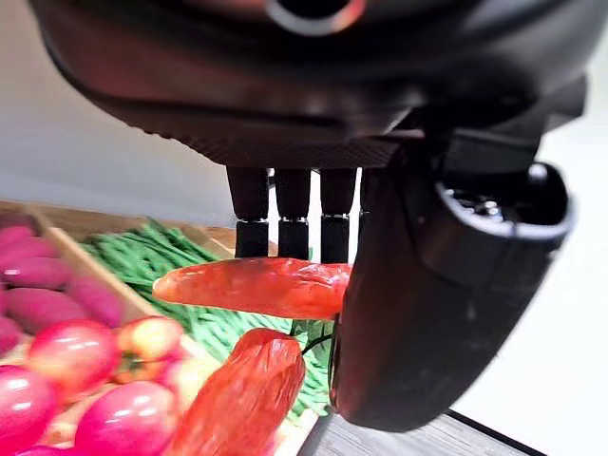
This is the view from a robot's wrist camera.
Along the camera's viewing axis, the surface at (395,340) is 6.7cm out.
The distance from the camera to the surface at (570,222) is 5.3cm.
The camera depth at the surface at (119,34) is 4.1cm.
Looking through the camera, the surface at (391,413) is about 8.1cm away.
The segment joining the surface at (165,404) and the surface at (391,413) has a length of 24.2cm.
The estimated distance from the surface at (329,299) to the surface at (119,34) is 9.7cm.
